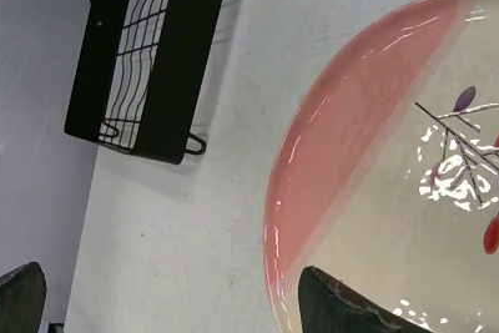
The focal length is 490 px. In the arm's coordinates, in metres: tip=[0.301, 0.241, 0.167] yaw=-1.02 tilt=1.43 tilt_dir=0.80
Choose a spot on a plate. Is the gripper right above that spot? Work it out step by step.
Plate: pixel (431, 173)
Going straight down, the gripper lands at: (445, 319)
Gap right in the image: about 0.009 m (measured in the arm's xy plane; from this camera angle, the point appears left of the landing spot)
Gap up in the image: about 0.065 m
Image right, in the arm's axes = (cos(yaw), sin(yaw)) = (cos(-1.02), sin(-1.02)) = (0.523, -0.852)
Image up, in the arm's axes = (-sin(yaw), cos(yaw)) = (0.852, 0.523)
Move = gap right * image right + gap up * image up = 0.009 * (0.523, -0.852) + 0.065 * (0.852, 0.523) = (0.060, 0.026) m
Target = tip + move = (0.301, 0.241) + (0.060, 0.026) = (0.361, 0.267) m
Distance to move = sqrt(0.060^2 + 0.026^2) = 0.065 m
Lined up (within 0.02 m)? 0.065 >= 0.02, so no
